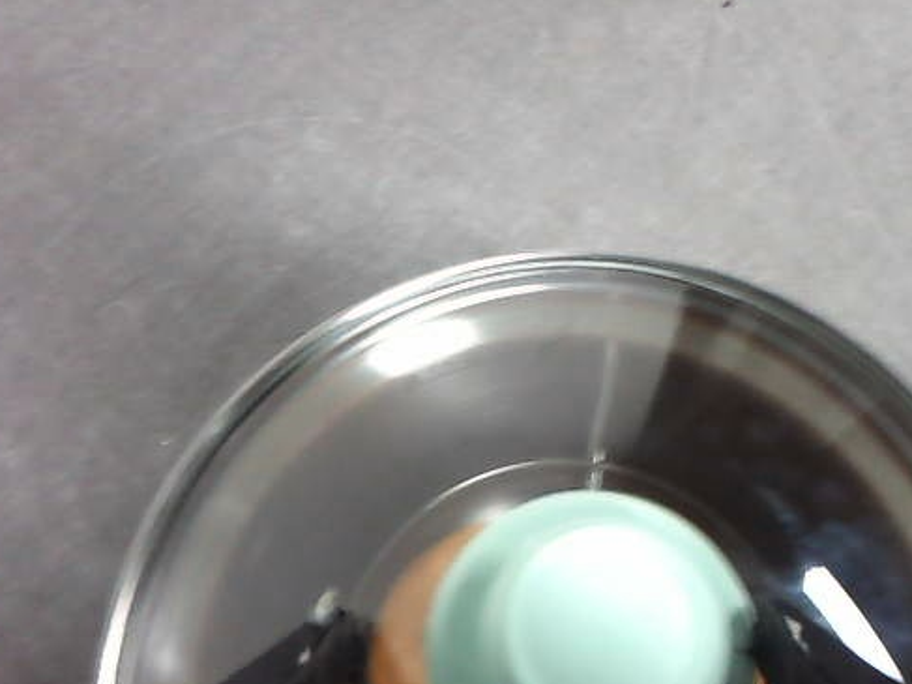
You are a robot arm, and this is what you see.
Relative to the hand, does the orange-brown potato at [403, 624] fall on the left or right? left
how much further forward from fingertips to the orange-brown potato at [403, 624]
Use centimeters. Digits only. 3.8
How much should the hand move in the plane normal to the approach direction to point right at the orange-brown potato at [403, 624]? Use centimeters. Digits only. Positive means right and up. -3.1, -2.4
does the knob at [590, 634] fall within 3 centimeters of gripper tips yep
